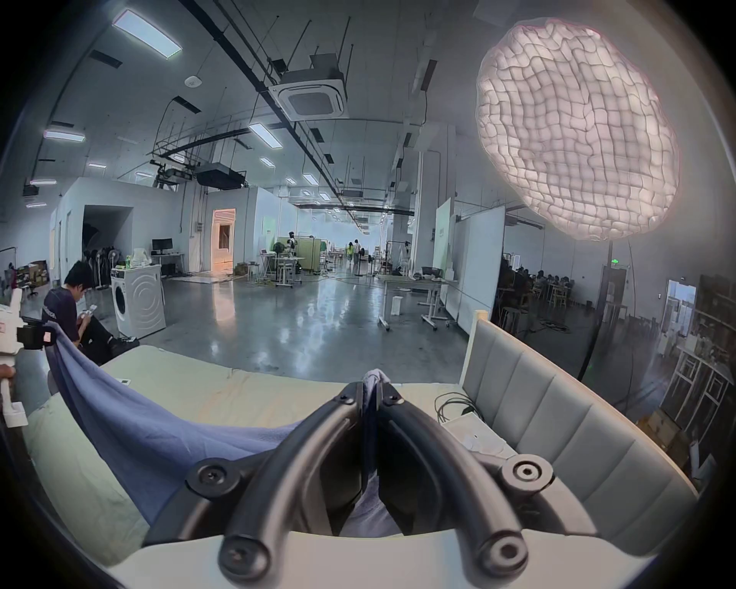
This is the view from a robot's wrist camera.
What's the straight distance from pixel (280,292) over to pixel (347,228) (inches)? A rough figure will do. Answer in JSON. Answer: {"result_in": 131}
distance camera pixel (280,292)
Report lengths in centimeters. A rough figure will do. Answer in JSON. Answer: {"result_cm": 486}
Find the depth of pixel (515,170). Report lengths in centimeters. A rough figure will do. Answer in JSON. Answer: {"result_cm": 68}
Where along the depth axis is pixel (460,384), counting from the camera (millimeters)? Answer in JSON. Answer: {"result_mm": 989}
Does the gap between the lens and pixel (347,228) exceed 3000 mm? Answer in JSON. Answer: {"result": true}
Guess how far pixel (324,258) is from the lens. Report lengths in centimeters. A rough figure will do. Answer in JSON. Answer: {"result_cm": 682}
